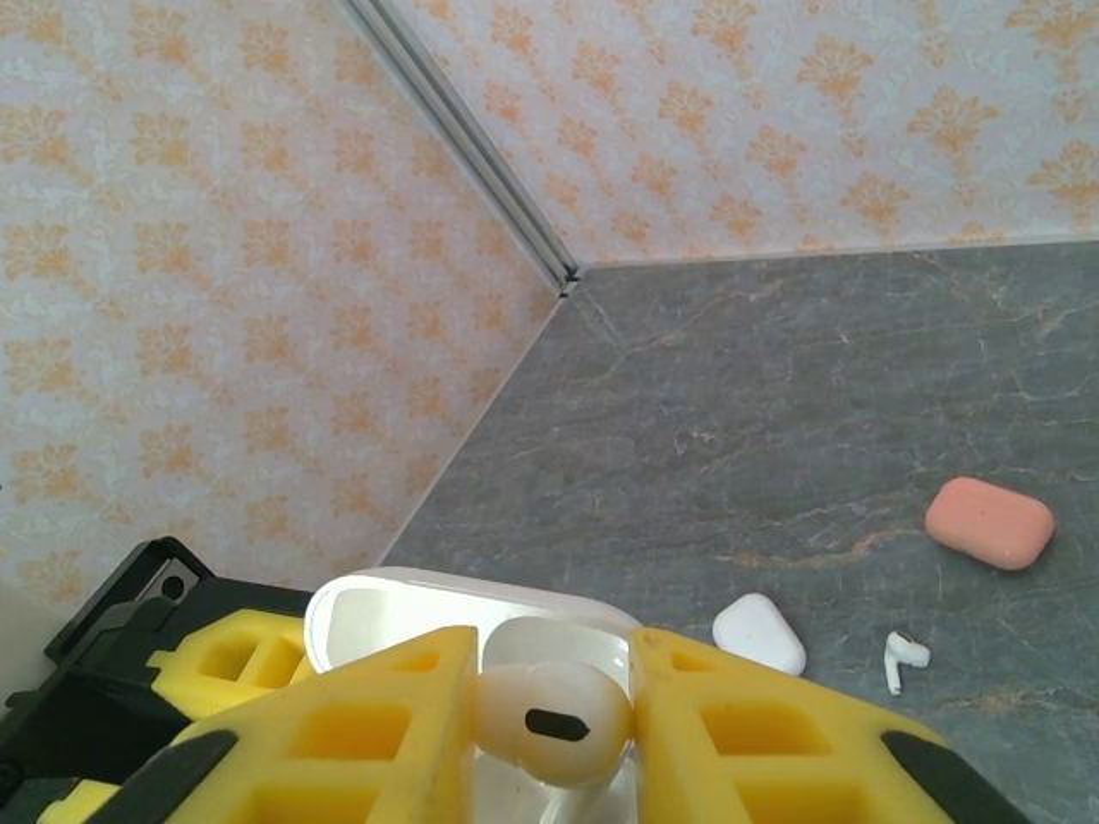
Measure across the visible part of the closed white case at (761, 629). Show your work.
Physical size ~ 5.3 cm
Edge pixels: (720, 614), (802, 644)
Apparent size = sqrt((802 - 720)**2 + (644 - 614)**2) = 87 px
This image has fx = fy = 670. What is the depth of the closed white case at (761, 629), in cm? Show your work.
Distance = focal length * physical size / apparent size = 670 * 5.3 / 87 = 40.8 cm
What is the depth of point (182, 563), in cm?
16.9
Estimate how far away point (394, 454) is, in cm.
80.1
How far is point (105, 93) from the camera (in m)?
0.574
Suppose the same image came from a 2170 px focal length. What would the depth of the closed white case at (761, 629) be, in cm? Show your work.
Distance = focal length * physical size / apparent size = 2170 * 5.3 / 87 = 132.2 cm
